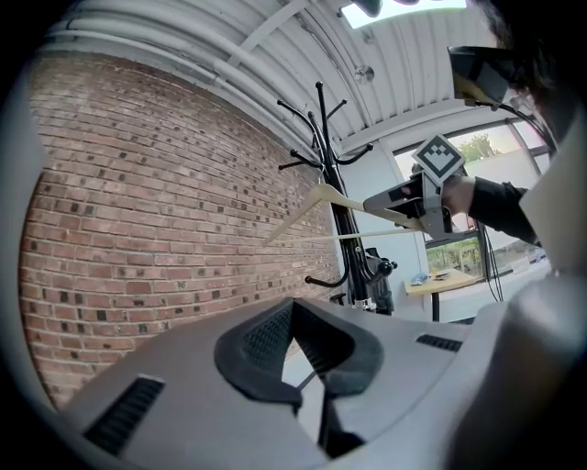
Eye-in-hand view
Between the surface at (x=251, y=293) and the surface at (x=278, y=107), which is at greater depth?
The surface at (x=278, y=107).
If I'm looking through this camera, how far away is the surface at (x=177, y=305) in cm?
47.5 centimetres or so.
Which is the more faraway one, the surface at (x=182, y=285) or the surface at (x=293, y=262)?
I think the surface at (x=293, y=262).
which one closer to camera, the surface at (x=210, y=307) or the surface at (x=247, y=114)?
The surface at (x=210, y=307) is closer to the camera.
Estimate the real-world distance between the surface at (x=210, y=307) and the surface at (x=251, y=293). Measure in cm.
roughly 26.3 centimetres
how far between the surface at (x=293, y=262) and the surface at (x=182, y=285)
Measure in cm.
Around 84.2 centimetres.
